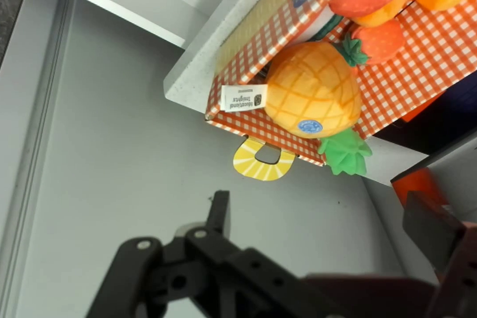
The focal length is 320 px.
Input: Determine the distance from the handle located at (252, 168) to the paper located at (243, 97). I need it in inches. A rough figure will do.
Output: 4
